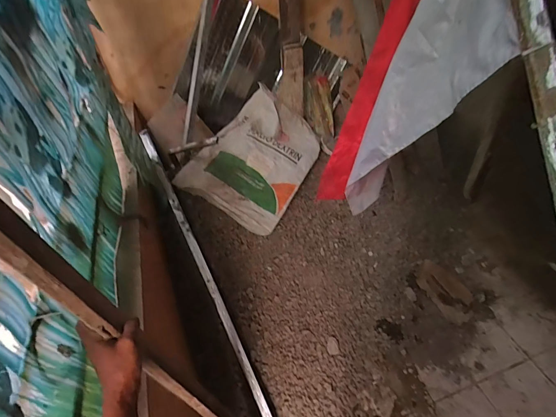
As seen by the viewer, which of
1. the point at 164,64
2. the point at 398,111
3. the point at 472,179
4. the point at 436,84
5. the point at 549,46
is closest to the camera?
the point at 549,46

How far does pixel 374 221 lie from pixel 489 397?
89.8 centimetres

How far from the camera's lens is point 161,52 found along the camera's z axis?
63.90 inches

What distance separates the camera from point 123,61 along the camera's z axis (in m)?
1.621

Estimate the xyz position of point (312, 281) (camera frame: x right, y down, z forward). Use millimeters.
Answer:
(160, 339, 1491)

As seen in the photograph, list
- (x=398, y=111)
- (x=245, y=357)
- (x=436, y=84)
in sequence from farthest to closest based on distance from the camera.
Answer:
(x=245, y=357)
(x=398, y=111)
(x=436, y=84)

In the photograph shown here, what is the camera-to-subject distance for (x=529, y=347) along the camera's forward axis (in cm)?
140.2

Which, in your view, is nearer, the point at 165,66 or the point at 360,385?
the point at 360,385

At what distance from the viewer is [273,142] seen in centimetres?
157.6

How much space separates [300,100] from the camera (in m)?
1.729

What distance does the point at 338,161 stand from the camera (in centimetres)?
89.3

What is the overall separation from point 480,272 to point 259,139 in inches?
52.74

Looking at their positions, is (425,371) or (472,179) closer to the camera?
(425,371)

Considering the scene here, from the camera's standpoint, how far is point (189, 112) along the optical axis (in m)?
1.560

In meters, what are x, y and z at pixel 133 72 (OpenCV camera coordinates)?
(-0.736, -0.693, 1.660)

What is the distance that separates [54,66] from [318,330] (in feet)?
4.413

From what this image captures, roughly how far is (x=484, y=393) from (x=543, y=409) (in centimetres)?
19.6

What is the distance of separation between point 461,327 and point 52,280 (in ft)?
5.522

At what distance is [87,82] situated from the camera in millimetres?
1075

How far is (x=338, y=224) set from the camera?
1717 millimetres

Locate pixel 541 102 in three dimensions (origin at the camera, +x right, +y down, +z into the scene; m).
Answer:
(0.316, -0.127, 0.386)

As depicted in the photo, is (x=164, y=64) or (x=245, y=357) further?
(x=164, y=64)

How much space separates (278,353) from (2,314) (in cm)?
108.0
